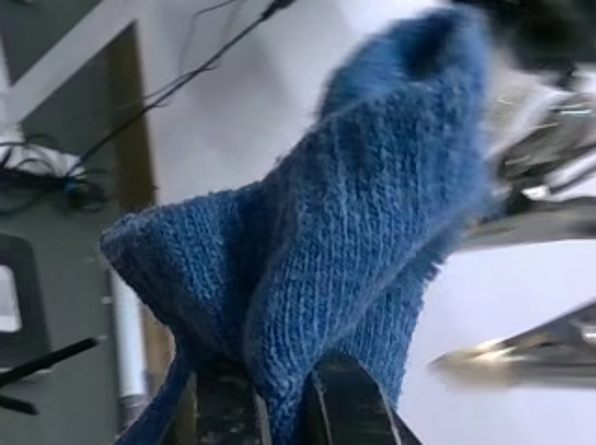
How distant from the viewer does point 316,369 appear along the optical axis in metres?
0.08

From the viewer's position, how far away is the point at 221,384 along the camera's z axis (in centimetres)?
8.1

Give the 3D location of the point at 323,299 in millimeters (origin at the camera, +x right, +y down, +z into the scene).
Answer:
(3, 9, 86)

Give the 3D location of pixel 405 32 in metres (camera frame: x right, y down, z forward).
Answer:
(0.016, -0.029, 0.117)

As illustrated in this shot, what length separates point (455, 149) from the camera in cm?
9.8

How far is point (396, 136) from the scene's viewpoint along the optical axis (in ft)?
0.31

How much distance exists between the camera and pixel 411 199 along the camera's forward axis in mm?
94

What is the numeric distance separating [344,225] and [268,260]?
11mm

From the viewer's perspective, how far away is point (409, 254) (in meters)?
0.10

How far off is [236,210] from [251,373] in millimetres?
24

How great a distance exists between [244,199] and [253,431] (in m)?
0.04

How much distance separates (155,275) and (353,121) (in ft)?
0.11

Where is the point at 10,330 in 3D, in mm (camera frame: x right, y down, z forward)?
(-421, 158, 1017)

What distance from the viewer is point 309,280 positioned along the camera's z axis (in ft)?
0.28

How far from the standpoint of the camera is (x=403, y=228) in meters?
0.09

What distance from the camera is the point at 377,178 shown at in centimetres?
9.3
